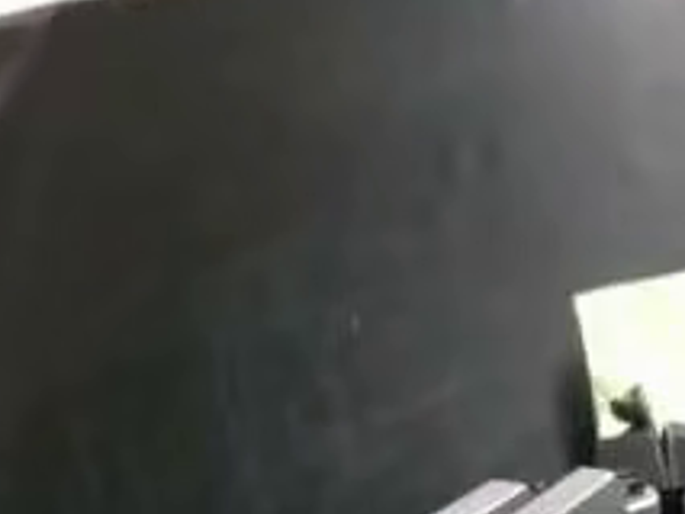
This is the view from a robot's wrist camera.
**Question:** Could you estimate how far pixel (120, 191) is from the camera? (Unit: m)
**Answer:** 0.490 metres

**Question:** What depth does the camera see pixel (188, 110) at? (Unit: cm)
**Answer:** 52.9 centimetres

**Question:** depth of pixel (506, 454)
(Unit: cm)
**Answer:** 30.6 centimetres

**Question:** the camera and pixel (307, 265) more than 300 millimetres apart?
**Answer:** Yes

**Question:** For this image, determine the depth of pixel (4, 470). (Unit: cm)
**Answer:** 37.5 centimetres

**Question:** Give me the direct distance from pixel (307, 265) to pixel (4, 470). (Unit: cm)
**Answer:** 11.6 centimetres

